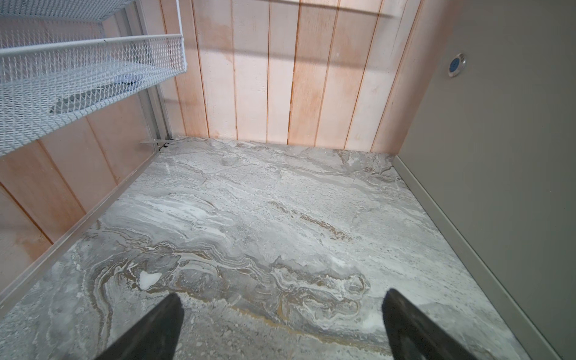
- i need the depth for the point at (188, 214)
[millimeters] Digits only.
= 270
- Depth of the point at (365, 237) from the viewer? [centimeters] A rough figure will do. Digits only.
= 27
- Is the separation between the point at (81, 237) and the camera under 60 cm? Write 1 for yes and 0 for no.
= 1
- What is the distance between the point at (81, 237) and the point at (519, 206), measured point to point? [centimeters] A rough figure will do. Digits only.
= 47
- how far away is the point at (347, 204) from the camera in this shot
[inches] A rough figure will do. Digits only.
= 12
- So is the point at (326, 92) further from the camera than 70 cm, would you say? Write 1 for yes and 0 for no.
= 0
